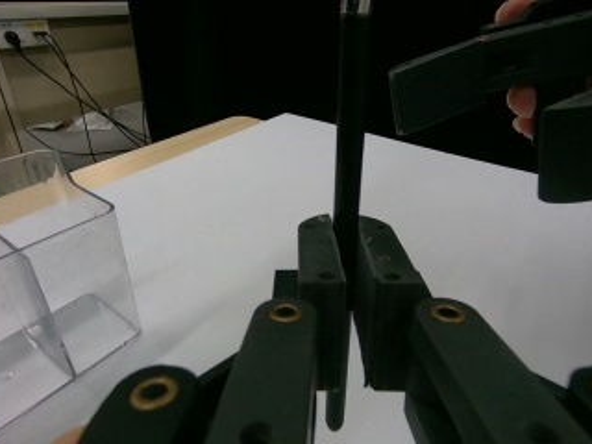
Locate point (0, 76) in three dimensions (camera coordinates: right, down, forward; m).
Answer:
(-0.946, -0.467, 1.310)

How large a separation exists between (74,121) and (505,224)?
2465 millimetres

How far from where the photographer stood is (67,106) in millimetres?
1511

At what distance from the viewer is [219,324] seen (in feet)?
0.819

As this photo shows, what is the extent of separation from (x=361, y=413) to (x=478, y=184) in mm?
315

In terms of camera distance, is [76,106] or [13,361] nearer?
[13,361]

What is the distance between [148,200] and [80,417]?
21.5 centimetres

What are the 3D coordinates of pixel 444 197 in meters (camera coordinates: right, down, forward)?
(0.152, -0.025, 0.404)

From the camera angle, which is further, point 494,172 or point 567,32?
point 494,172

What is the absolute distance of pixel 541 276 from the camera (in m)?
0.300

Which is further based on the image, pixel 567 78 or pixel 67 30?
pixel 67 30

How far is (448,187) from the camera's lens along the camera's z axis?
42.3 cm

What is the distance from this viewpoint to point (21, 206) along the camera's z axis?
217 mm

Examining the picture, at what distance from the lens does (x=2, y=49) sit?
4.204 feet

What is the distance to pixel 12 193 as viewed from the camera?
211 millimetres

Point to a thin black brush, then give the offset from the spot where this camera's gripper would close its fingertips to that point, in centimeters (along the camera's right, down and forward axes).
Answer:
[346, 139], offset (-0.4, -2.3, -3.7)

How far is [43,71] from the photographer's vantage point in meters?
1.394

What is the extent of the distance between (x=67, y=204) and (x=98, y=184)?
231 millimetres
